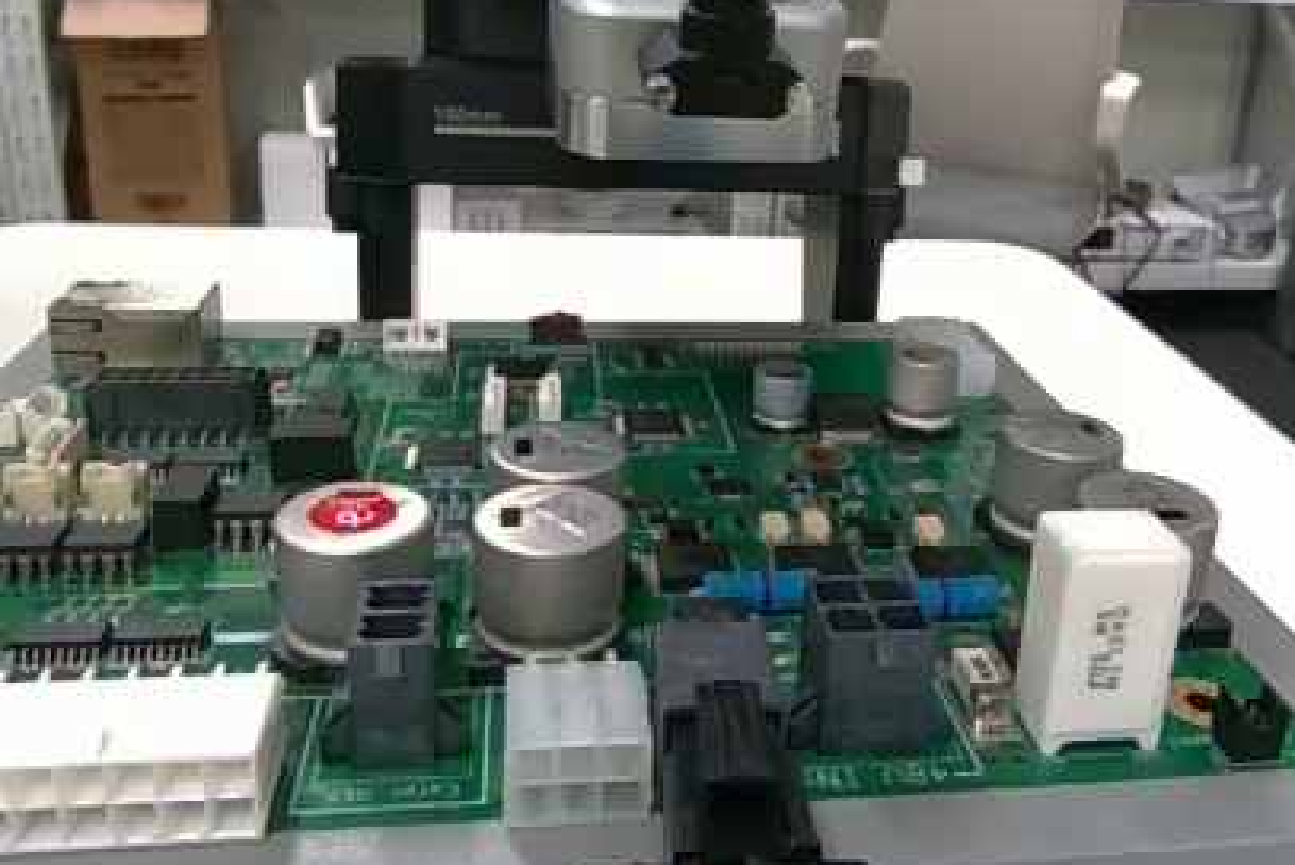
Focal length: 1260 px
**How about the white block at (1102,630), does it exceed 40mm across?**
No.

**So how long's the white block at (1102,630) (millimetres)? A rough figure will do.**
26mm.

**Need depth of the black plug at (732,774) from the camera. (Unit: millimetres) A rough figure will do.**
116mm.

